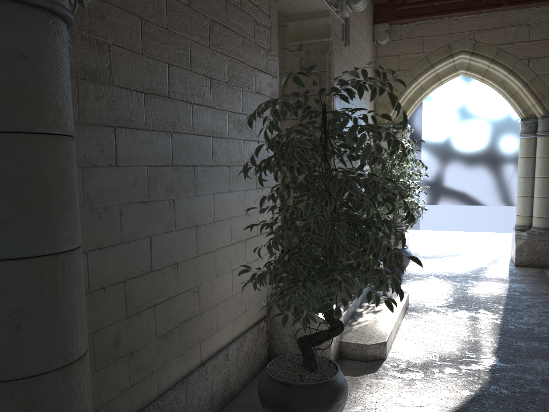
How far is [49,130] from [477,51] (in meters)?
5.74

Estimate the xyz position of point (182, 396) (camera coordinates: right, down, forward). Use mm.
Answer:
(-401, 728, 2060)

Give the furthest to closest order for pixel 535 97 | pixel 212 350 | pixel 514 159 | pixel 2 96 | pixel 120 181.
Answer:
pixel 514 159 > pixel 535 97 > pixel 212 350 > pixel 120 181 > pixel 2 96

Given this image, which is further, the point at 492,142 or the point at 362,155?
the point at 492,142

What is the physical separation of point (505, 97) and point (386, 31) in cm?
163

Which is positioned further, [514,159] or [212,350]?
[514,159]

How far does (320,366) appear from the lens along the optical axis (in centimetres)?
215

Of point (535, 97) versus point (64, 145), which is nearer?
point (64, 145)

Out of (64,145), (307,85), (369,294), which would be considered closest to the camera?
(64,145)

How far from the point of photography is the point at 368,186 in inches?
79.8

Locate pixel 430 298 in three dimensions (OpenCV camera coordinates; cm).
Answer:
(144, 64, 438)

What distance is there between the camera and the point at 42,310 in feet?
3.01

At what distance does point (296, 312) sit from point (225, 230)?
71 cm

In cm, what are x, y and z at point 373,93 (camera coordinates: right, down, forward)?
(38, -52, 182)

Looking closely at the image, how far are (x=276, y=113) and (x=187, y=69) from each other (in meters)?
0.54

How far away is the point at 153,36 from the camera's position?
5.98 ft

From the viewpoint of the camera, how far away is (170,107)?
1939mm

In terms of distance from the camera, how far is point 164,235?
6.34 ft

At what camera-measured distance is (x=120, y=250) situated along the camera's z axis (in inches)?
66.4

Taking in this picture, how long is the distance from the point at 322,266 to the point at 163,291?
2.16 ft

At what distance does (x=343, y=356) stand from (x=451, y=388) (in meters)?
0.67

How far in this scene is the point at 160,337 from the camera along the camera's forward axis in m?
1.93

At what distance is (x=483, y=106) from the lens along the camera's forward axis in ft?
23.9
